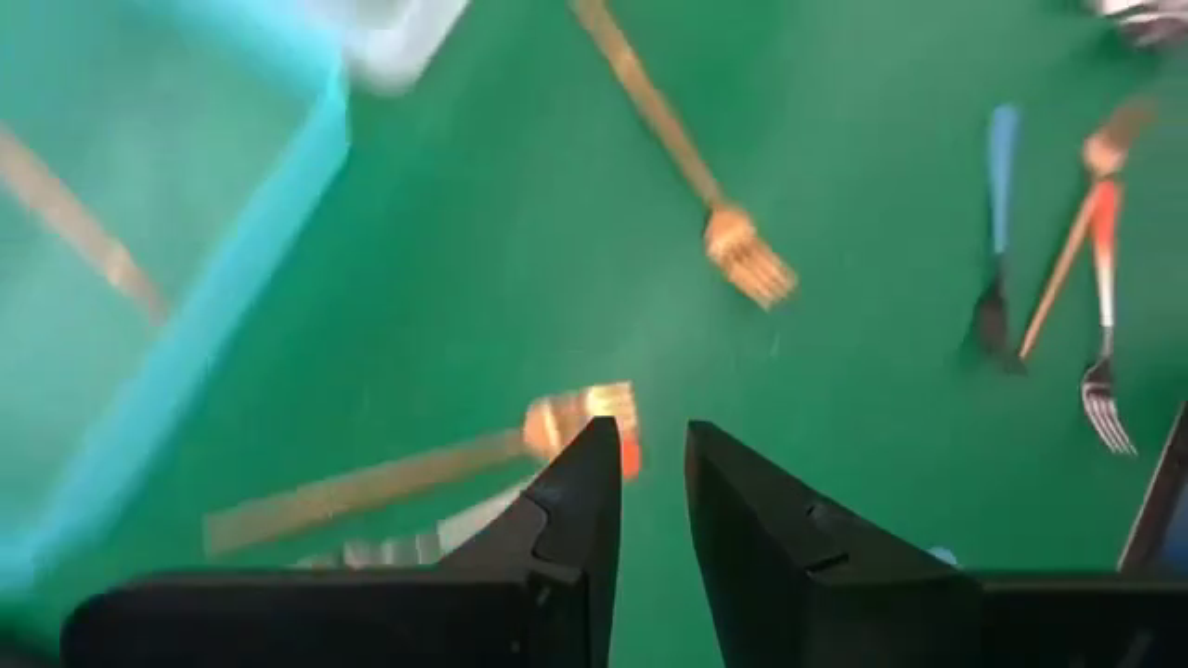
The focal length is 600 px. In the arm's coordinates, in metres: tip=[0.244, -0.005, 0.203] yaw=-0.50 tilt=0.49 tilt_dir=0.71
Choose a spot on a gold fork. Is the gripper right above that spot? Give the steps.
Gold fork: pixel (374, 487)
Spot straight below the gripper: (547, 419)
Offset right in the image ≈ -0.086 m
Offset up in the image ≈ -0.033 m
Image right, in the arm's axes = (cos(yaw), sin(yaw)) = (cos(-0.50), sin(-0.50)) = (0.878, -0.479)
Image up, in the arm's axes = (-sin(yaw), cos(yaw)) = (0.479, 0.878)
Move = offset right * image right + offset up * image up = -0.086 * (0.878, -0.479) + (-0.033) * (0.479, 0.878) = (-0.091, 0.012) m
New position = tip + move = (0.244, -0.005) + (-0.091, 0.012) = (0.153, 0.007) m
Distance to move = sqrt((-0.091)^2 + 0.012^2) = 0.092 m
Lined up (within 0.02 m)? 0.092 >= 0.02, so no
